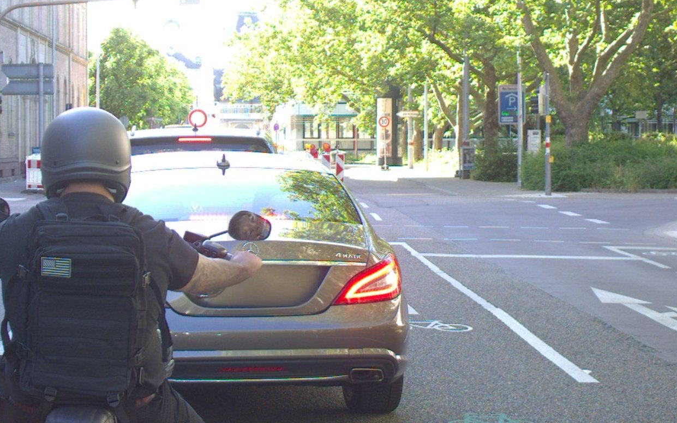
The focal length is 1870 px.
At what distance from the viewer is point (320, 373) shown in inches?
359

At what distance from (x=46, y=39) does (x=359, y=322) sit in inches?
2583

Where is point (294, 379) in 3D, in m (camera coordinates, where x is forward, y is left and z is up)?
(9.07, 0.21, -0.81)

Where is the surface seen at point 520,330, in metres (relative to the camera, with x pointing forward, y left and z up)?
(15.11, -1.46, -0.95)

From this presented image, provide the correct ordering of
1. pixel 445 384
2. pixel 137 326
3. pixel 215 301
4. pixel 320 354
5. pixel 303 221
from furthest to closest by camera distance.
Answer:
pixel 445 384
pixel 303 221
pixel 320 354
pixel 215 301
pixel 137 326

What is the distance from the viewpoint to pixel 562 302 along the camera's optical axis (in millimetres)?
17951

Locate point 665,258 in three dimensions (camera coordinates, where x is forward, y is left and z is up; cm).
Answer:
(2529, -438, -62)

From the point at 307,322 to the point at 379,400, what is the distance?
3.38ft

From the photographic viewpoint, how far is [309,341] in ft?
29.8

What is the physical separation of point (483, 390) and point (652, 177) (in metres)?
42.8

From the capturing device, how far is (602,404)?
1093cm

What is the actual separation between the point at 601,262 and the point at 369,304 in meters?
15.2

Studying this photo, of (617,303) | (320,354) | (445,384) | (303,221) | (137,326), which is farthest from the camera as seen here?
(617,303)

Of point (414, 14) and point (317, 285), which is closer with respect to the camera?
point (317, 285)

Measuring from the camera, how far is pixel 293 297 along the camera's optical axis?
362 inches

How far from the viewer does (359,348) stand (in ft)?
30.1

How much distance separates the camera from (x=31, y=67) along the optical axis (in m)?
64.2

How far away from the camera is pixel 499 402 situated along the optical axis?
10977 mm

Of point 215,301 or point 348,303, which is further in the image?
point 348,303

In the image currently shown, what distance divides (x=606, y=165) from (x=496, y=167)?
16.6 metres

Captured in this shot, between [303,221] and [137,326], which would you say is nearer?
[137,326]

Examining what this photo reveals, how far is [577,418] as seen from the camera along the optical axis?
1031 cm

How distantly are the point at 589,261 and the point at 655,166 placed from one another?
99.1ft
